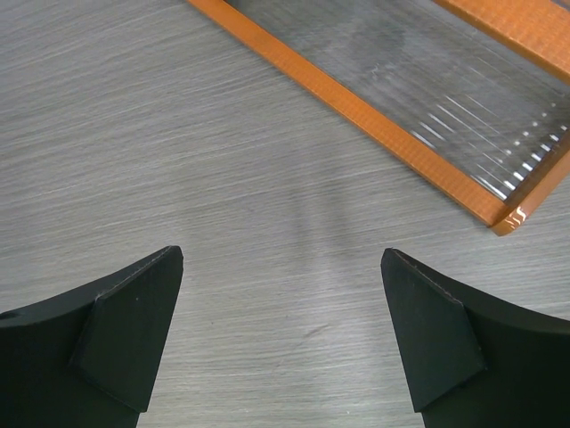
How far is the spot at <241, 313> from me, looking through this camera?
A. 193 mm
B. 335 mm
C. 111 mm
B
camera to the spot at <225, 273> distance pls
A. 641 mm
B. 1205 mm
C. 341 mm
C
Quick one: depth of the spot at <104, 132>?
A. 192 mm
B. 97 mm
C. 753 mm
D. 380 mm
D
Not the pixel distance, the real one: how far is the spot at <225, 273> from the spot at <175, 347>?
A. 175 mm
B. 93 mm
B
